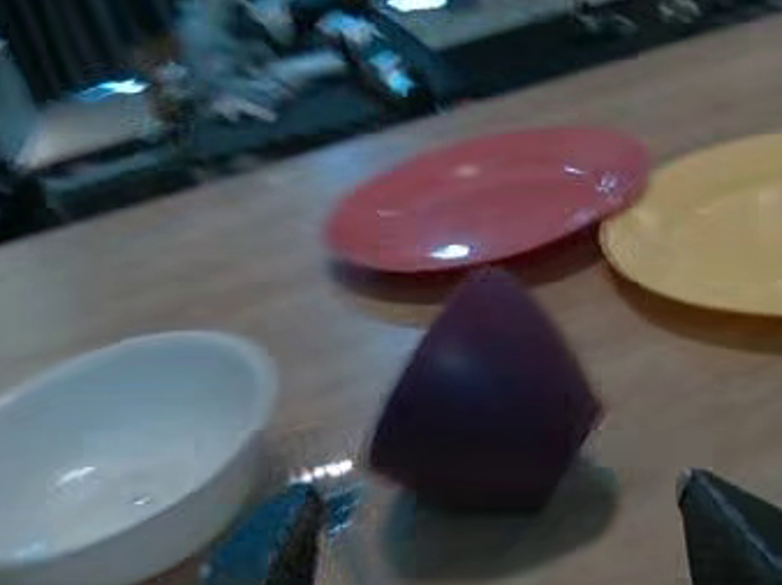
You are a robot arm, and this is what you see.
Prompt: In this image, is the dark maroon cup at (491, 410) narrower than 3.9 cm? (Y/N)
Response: N

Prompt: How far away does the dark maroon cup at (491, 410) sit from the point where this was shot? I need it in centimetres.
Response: I'd say 32.4 cm.

